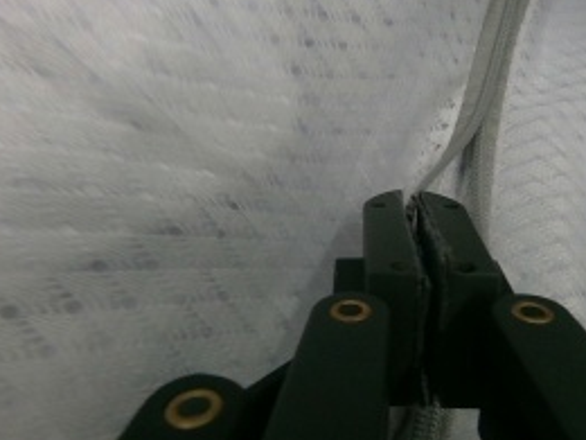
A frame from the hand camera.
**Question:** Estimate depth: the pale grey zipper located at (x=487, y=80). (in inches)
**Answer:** The depth is 4.7 inches.

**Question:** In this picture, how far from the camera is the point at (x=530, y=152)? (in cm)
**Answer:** Maybe 11.2 centimetres.

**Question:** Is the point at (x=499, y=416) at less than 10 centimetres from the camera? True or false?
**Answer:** true

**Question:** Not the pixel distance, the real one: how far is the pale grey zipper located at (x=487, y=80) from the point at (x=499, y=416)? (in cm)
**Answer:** About 8.7 centimetres.

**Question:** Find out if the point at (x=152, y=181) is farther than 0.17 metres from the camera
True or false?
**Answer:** false

